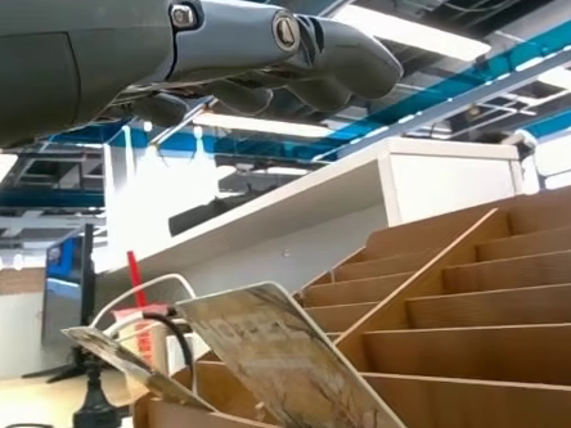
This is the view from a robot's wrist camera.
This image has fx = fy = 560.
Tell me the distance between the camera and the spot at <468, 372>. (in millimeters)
about 169mm
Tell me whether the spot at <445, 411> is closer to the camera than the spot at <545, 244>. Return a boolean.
true
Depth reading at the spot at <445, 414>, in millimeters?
about 144mm
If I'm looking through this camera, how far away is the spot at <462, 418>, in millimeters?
about 140mm
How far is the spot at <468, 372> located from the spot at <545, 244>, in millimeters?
about 78mm
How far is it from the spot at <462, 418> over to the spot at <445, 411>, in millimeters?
about 5mm
